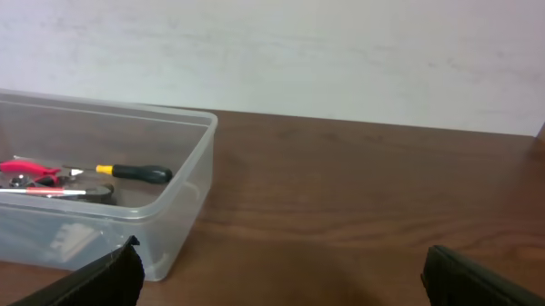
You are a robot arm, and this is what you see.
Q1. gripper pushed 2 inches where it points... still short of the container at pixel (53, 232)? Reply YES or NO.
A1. YES.

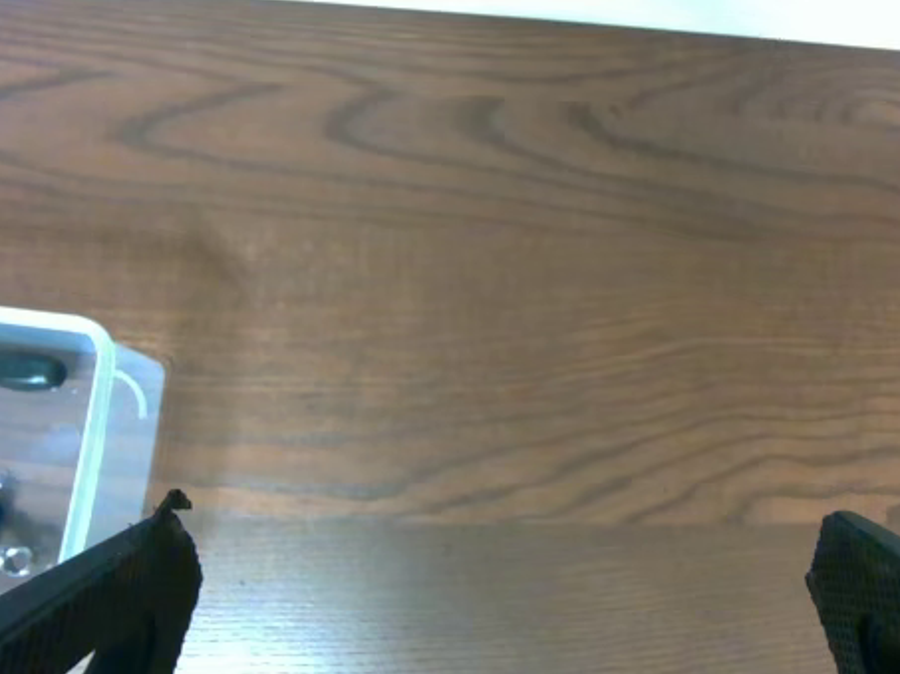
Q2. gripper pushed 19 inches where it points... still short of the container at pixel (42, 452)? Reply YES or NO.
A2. NO.

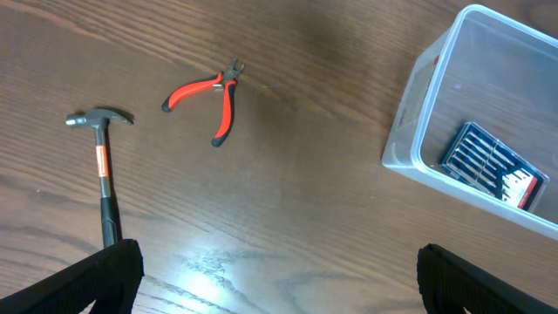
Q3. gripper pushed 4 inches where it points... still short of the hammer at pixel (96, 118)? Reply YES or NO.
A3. YES.

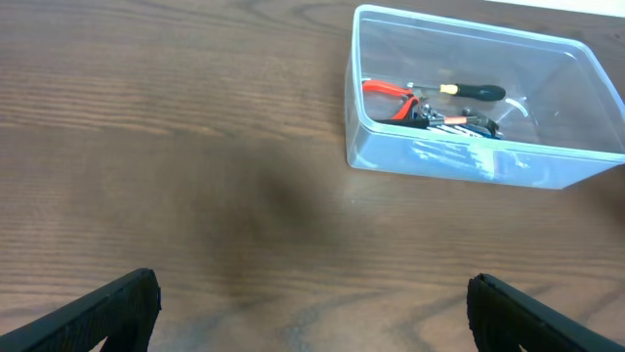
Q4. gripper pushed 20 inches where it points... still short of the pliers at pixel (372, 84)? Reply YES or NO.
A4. NO.

